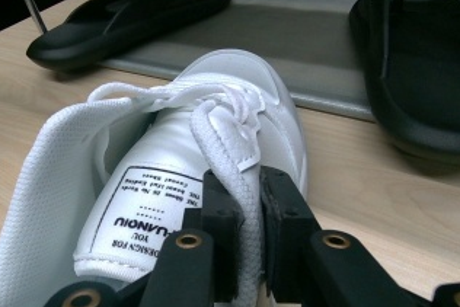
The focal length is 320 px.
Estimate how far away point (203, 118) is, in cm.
9.6
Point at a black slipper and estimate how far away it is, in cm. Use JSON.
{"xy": [441, 54], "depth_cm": 24.8}
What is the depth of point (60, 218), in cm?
9.3
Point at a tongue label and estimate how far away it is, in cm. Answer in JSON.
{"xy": [155, 194], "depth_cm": 9.7}
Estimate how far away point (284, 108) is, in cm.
16.8
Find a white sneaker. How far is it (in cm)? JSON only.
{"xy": [224, 128], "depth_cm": 10.1}
